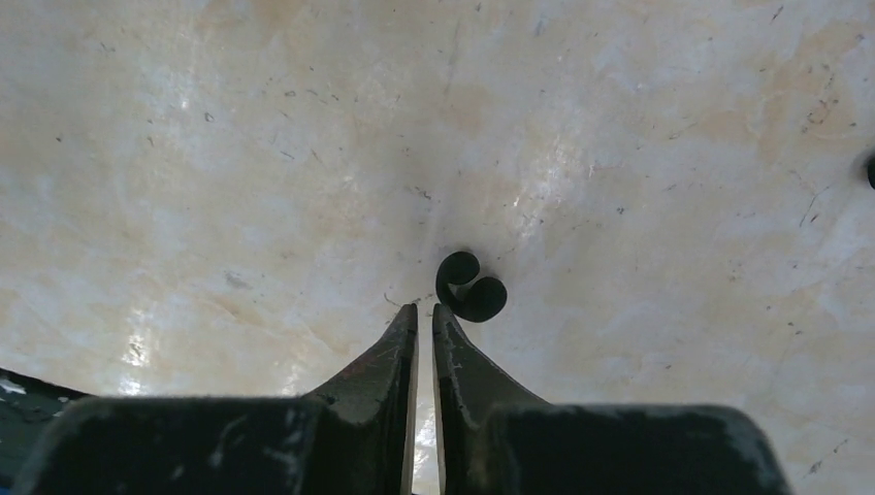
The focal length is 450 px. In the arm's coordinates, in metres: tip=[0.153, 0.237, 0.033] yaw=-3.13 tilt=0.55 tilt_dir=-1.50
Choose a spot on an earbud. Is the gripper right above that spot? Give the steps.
Earbud: at (481, 303)
Where the gripper would land: (428, 288)
Gap right in the image ≈ 0.019 m
Gap up in the image ≈ 0.000 m
Image right, in the arm's axes = (cos(yaw), sin(yaw)) = (cos(-3.13), sin(-3.13)) = (-1.000, -0.012)
Image up, in the arm's axes = (-sin(yaw), cos(yaw)) = (0.012, -1.000)
Move = gap right · image right + gap up · image up = 0.019 · (-1.000, -0.012) + 0.000 · (0.012, -1.000) = (-0.019, 0.000) m
Target = tip + move = (0.153, 0.237) + (-0.019, 0.000) = (0.134, 0.237) m
Length of the move = √((-0.019)² + 0.000²) = 0.019 m
Lined up (within 0.02 m)? 0.019 < 0.02, so yes
